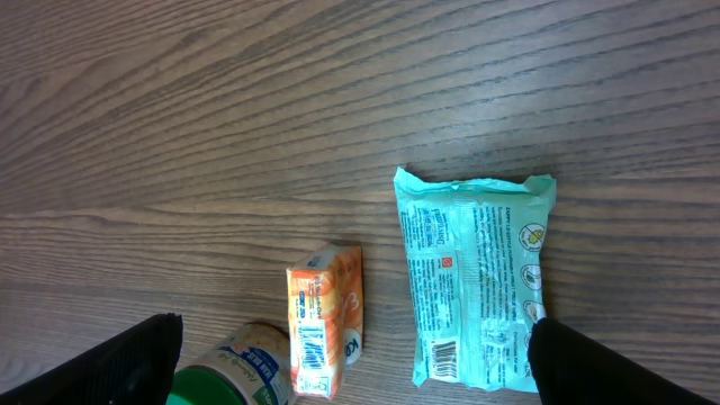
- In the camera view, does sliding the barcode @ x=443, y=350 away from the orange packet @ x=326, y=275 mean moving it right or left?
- right
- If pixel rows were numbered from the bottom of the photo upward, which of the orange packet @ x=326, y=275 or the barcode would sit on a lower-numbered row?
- the barcode
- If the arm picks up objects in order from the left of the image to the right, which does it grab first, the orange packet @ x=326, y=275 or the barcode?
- the orange packet
